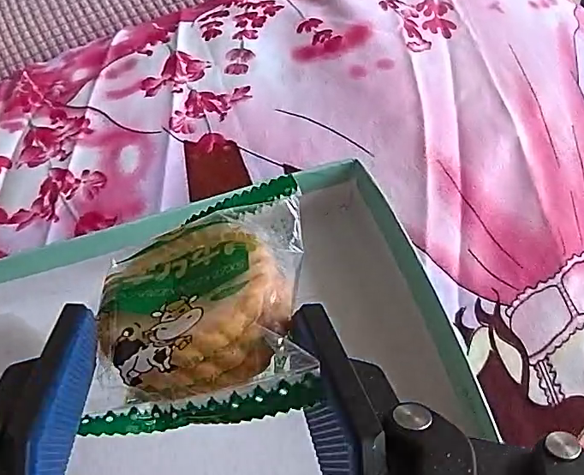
<question>I want to know how far the biscuit pack at (202, 310) is from the camera. Measure in centimeters. Roughly is fine.</question>
<answer>11</answer>
<question>Now find how far the surface at (358, 140) is from the biscuit pack at (202, 310). Measure in centimeters. Roughly is fine.</question>
<answer>16</answer>
<question>Tell me the distance from the viewpoint to the surface at (246, 299). Measure in centimeters. Roughly is fine.</question>
<answer>11</answer>
<question>What distance is the surface at (14, 472) from the camera at? Measure in centimeters. Roughly is fine.</question>
<answer>6</answer>
<question>The surface at (517, 439): more than 10 cm from the lens or not? (Y/N)</question>
<answer>Y.</answer>
<question>Report the depth value at the surface at (434, 103). Measure in centimeters. Roughly is fine.</question>
<answer>26</answer>
<question>distance camera the surface at (209, 148)
Measure in centimeters. Roughly is fine.</question>
<answer>26</answer>
